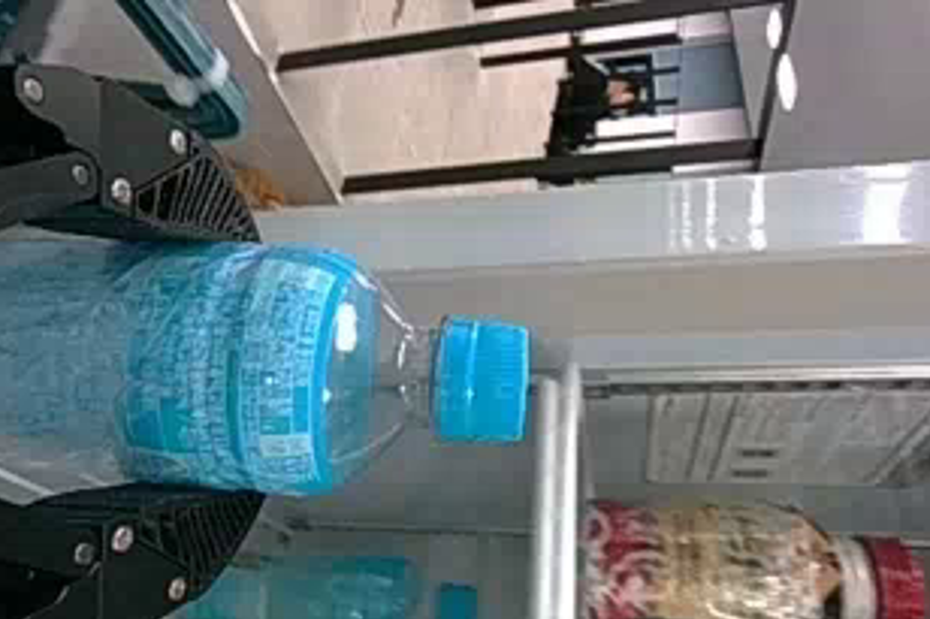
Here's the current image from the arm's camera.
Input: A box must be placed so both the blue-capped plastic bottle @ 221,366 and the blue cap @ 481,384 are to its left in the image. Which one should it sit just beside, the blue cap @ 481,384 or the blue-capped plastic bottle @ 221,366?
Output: The blue cap
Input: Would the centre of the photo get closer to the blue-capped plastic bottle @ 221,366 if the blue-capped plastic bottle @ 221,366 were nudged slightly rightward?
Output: Yes
